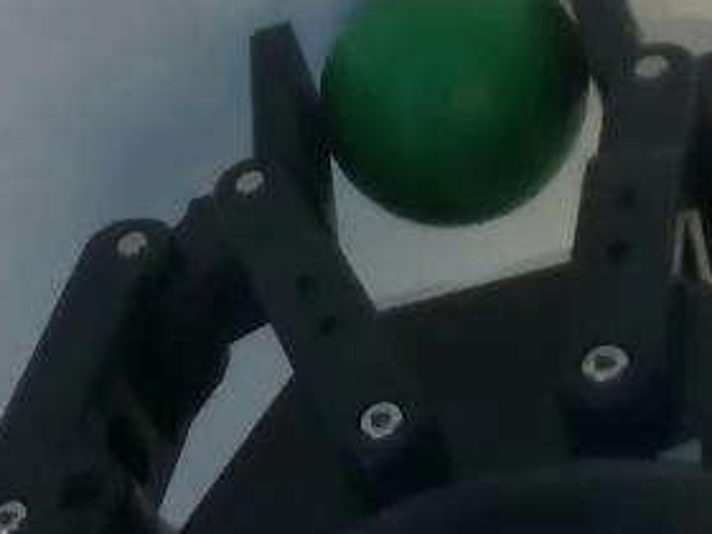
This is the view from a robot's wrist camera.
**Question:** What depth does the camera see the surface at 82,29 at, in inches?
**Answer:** From where the picture was taken, the surface at 82,29 is about 11.1 inches away.

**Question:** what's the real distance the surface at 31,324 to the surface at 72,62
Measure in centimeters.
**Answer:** Going straight from the surface at 31,324 to the surface at 72,62 covers 6.9 centimeters.

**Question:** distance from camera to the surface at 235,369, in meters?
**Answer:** The estimated depth of the surface at 235,369 from the camera is 0.340 meters.

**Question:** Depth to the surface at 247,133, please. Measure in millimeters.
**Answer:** The camera is separated from the surface at 247,133 by 297 millimeters.

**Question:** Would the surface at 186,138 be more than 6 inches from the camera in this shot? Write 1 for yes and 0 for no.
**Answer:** 1

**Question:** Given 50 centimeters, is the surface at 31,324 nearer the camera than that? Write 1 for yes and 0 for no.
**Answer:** 1

